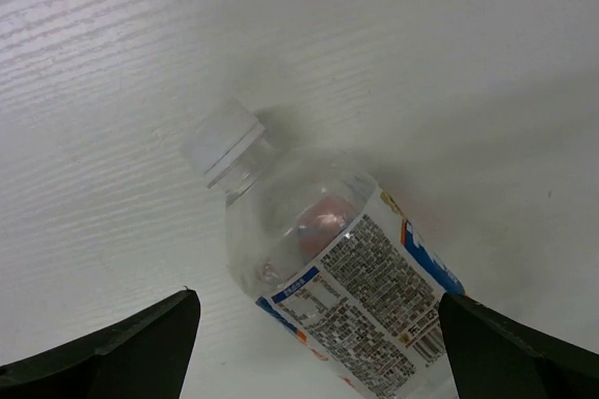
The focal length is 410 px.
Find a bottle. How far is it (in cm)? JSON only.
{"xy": [326, 254], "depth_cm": 13.9}
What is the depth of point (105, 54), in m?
0.166
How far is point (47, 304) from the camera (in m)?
0.200
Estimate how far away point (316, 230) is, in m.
0.144
